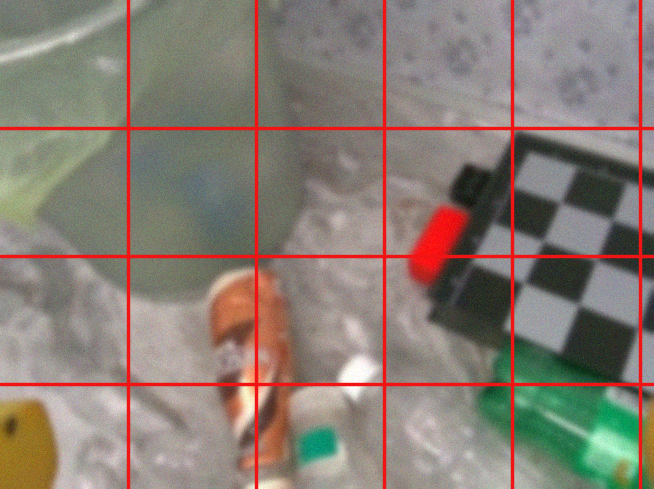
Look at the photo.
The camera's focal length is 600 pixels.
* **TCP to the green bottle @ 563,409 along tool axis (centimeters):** 20.3
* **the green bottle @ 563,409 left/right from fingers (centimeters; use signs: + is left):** -13.4
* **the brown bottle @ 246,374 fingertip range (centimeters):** 33.1
